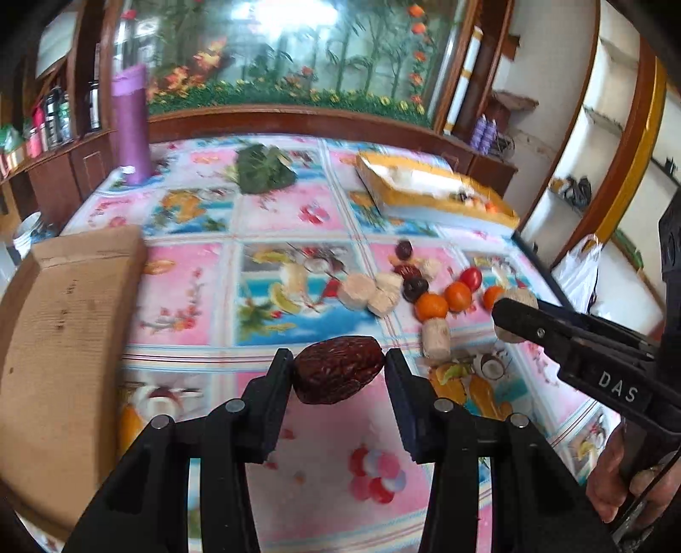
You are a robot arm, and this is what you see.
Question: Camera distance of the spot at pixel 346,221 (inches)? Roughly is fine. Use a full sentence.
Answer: From the viewpoint of this photo, the spot at pixel 346,221 is 13 inches away.

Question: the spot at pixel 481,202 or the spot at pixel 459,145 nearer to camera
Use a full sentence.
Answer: Comparing how far the spot at pixel 481,202 and the spot at pixel 459,145 are from the camera, the nearer is the spot at pixel 481,202.

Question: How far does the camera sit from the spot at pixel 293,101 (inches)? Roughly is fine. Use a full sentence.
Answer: The spot at pixel 293,101 sits 40 inches from the camera.

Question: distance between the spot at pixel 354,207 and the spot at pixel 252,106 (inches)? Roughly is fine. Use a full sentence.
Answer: Measured in 3D, the distance from the spot at pixel 354,207 to the spot at pixel 252,106 is 41 inches.

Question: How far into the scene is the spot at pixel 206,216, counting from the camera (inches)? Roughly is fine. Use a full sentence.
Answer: The scene depth at the spot at pixel 206,216 is 12 inches.

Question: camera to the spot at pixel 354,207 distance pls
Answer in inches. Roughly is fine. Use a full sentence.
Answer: The picture puts the spot at pixel 354,207 at a depth of 15 inches.

